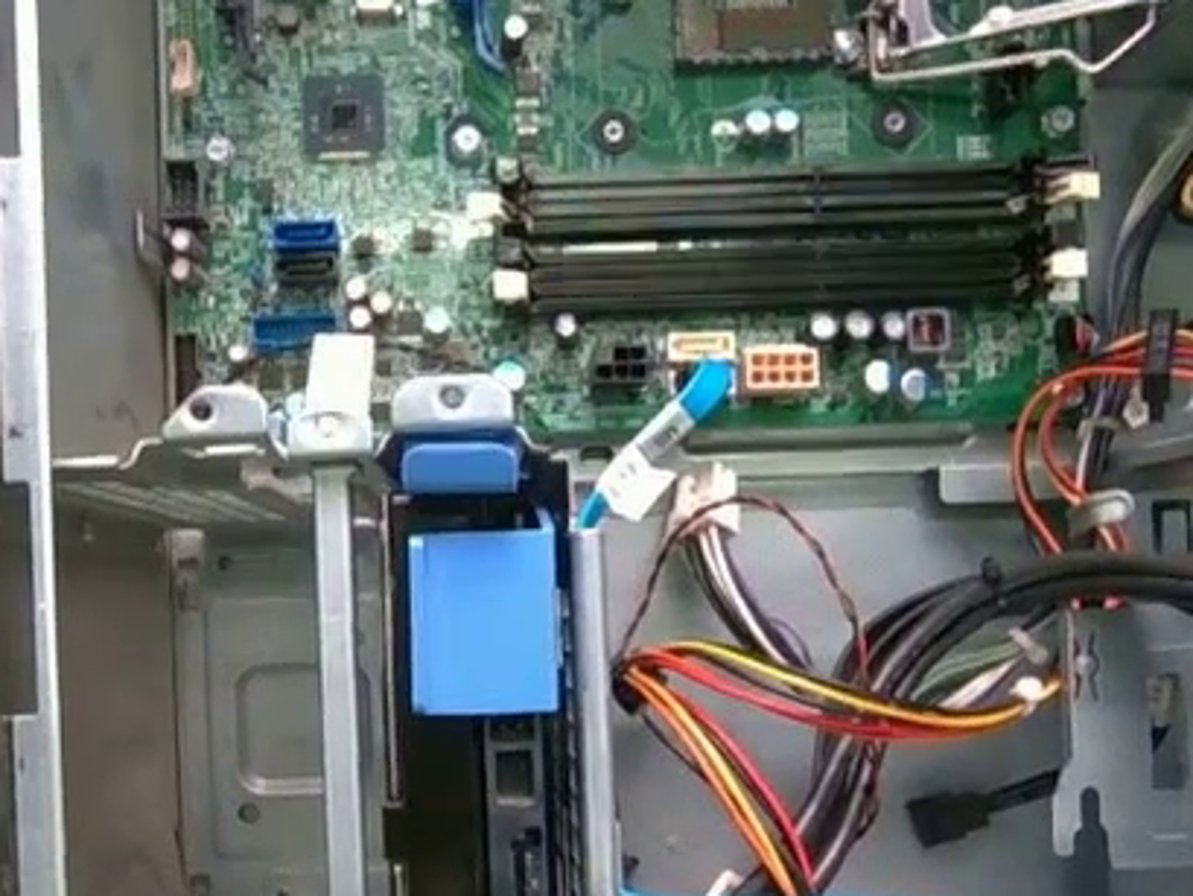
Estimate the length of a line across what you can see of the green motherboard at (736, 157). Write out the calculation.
Physical span ≈ 23.9 cm
Edge pixels: (167, 157), (1071, 157)
Span in the image = 1071 − 167 = 904 px
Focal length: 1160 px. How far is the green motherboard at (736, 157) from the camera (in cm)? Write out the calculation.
Depth = focal length × physical span ÷ span in the image = 1160 × 23.9 ÷ 904 = 30.7 cm
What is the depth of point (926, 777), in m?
0.323
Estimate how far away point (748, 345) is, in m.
0.306
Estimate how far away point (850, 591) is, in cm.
32.0
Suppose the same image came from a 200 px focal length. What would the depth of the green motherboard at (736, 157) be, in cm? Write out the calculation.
Depth = focal length × physical span ÷ span in the image = 200 × 23.9 ÷ 904 = 5.3 cm
